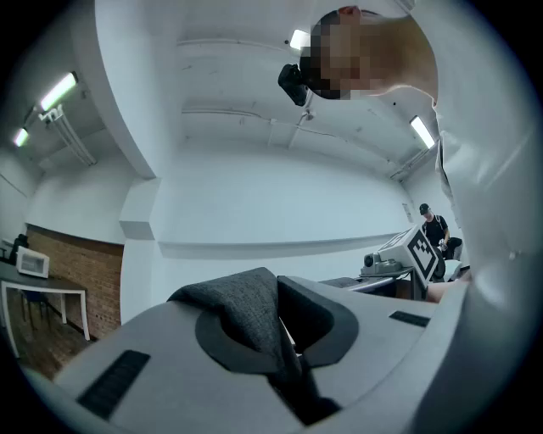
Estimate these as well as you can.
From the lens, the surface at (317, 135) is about 1.92 m away.
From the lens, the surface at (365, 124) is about 1.80 m away.
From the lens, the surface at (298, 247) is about 1.53 m away.
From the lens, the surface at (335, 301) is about 0.06 m away.
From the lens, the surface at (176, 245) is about 1.24 m away.
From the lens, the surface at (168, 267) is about 1.13 m away.
